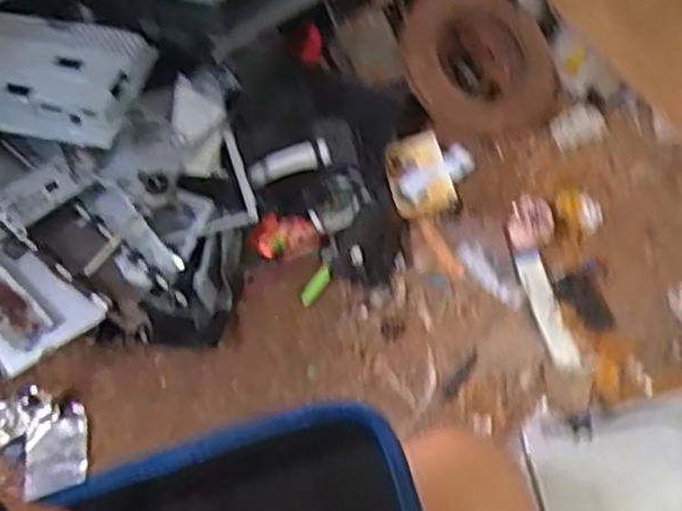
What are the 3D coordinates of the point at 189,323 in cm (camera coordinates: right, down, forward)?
(-18.4, 8.1, 103.7)

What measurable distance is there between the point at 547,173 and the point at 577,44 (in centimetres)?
27.7

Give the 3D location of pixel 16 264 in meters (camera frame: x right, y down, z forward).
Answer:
(-0.373, 0.008, 0.991)

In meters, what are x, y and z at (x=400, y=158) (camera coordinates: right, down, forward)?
(0.085, -0.139, 1.157)

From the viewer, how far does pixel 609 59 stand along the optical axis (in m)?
1.304

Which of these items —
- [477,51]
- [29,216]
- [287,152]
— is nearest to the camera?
[29,216]

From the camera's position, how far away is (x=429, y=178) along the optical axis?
1152 millimetres

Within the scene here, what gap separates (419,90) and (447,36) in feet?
0.336

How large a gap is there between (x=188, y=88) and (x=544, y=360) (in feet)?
1.884

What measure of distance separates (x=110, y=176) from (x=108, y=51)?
0.150 m

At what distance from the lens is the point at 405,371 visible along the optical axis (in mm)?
1031

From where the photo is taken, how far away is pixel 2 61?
1.009 m

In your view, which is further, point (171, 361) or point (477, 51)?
point (477, 51)

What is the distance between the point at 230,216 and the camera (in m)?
1.028

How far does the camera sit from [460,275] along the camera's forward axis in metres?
1.099

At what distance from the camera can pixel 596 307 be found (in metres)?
1.069

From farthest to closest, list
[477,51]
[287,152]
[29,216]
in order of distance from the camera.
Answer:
[477,51]
[287,152]
[29,216]

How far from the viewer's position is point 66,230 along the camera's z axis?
3.301ft

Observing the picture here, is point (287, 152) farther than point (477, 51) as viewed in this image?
No

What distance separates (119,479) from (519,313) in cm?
75.3

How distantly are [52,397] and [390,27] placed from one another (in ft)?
2.212

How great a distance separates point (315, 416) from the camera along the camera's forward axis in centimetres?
41.3
